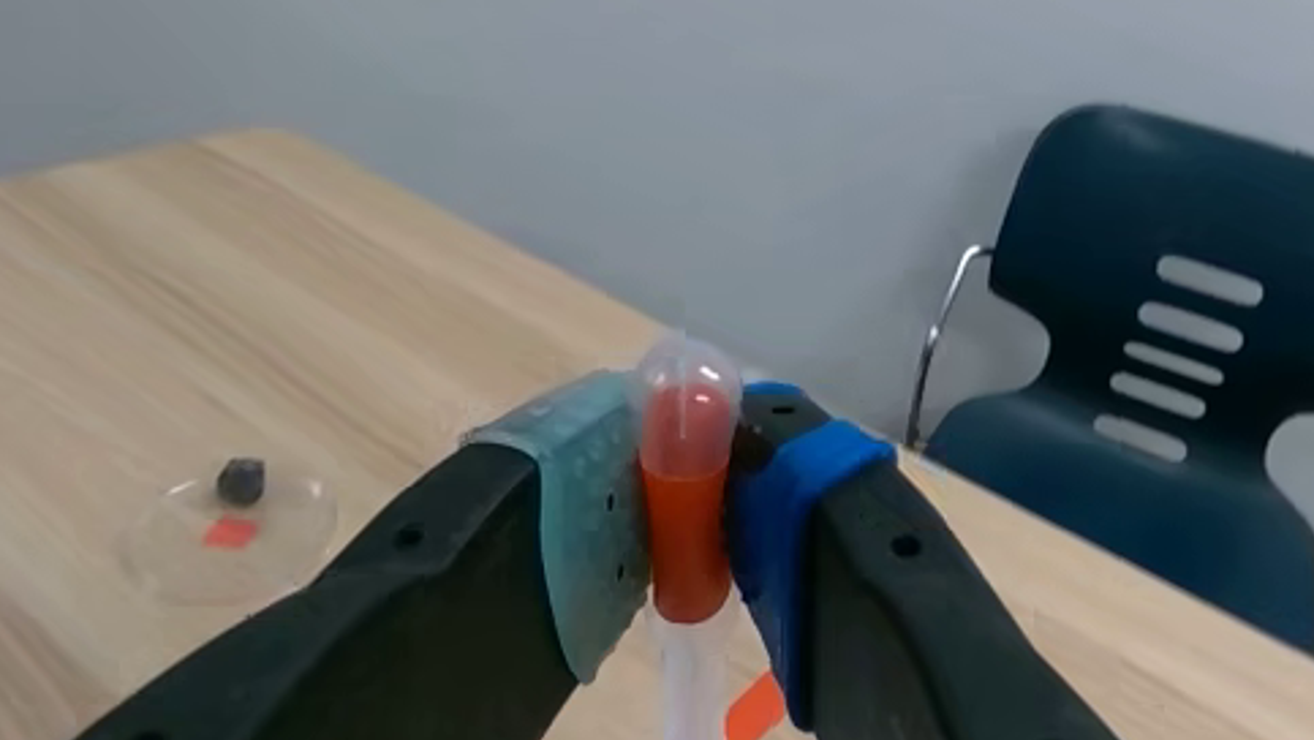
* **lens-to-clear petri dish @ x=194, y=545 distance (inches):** 19
